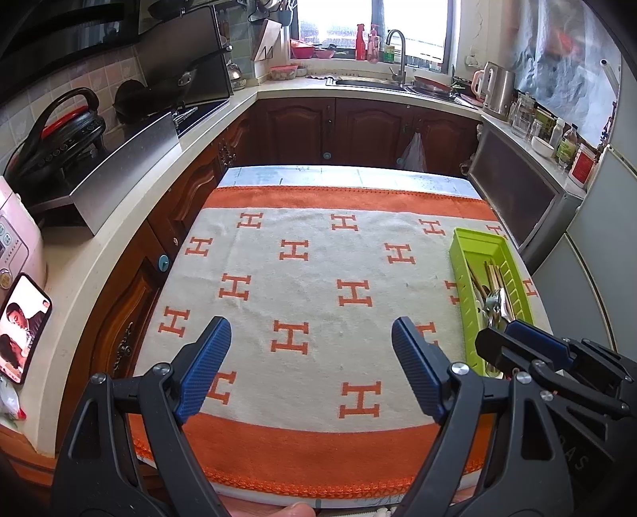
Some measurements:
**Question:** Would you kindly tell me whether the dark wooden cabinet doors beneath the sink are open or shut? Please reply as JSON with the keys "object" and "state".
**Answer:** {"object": "cabinet doors beneath the sink", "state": "shut"}

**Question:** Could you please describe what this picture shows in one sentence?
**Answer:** A kitchen with curved counters and dark wooden cabinets surrounds a table covered by a cream and orange cloth with an H pattern, with robot grippers in the foreground.

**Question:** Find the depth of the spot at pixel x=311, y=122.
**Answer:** The depth is 1.010 m.

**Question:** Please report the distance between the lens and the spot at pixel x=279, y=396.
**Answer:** Roughly 0.246 m.

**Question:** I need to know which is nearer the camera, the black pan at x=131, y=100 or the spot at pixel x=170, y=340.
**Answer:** The nearer one is the spot at pixel x=170, y=340.

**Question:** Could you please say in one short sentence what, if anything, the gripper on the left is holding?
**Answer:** The left gripper isn't holding anything.

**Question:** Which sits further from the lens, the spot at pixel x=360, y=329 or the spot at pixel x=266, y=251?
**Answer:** The spot at pixel x=266, y=251 is deeper.

